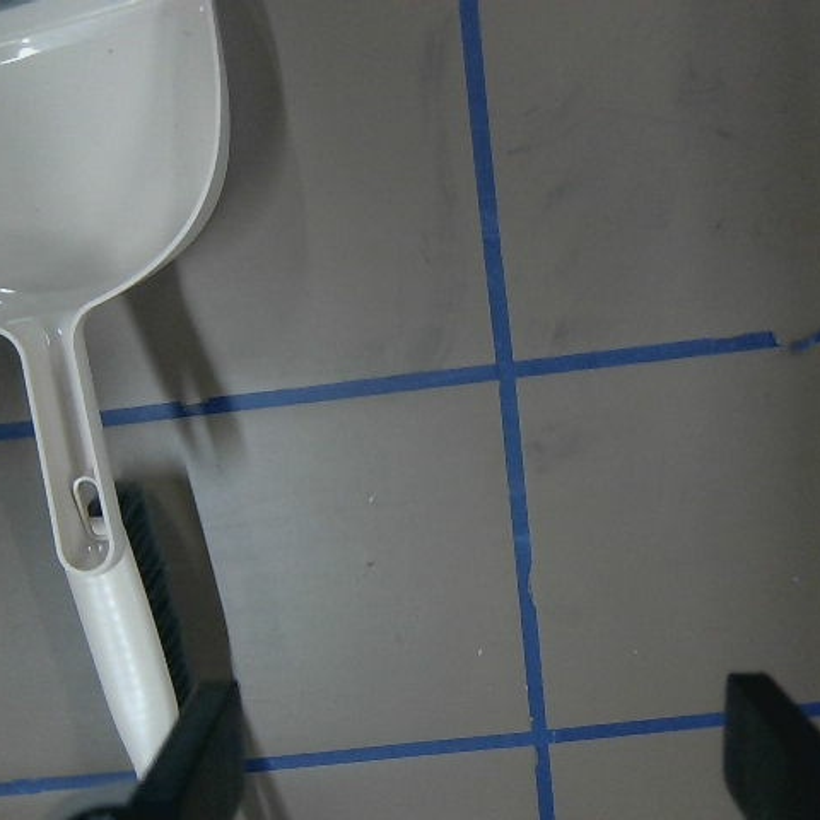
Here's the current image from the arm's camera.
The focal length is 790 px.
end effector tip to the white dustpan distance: 0.40 metres
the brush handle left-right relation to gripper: left
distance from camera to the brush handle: 0.38 metres
